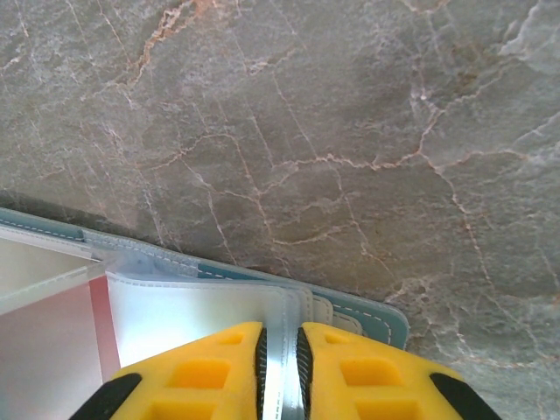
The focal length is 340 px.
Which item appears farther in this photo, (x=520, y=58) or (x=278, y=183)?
(x=278, y=183)

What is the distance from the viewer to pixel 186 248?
0.334 feet

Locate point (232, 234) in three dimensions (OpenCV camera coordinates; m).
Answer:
(-0.014, 0.007, 0.095)

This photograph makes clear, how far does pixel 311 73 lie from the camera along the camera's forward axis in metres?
0.075

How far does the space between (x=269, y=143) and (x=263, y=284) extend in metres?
0.036

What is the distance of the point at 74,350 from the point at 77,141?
2.96 inches

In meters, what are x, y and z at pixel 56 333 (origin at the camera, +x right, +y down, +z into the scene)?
(-0.083, 0.046, 0.123)

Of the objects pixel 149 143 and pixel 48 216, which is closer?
pixel 149 143

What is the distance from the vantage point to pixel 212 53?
0.266 ft

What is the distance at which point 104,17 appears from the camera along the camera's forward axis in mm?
87

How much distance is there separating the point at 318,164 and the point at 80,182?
0.255 ft

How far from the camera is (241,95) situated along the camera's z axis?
82 millimetres

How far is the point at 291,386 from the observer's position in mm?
92

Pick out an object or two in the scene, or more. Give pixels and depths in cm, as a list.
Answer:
- reddish card (52,349): 12.7 cm

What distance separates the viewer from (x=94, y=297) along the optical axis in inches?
4.37

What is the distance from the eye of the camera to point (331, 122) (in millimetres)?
77
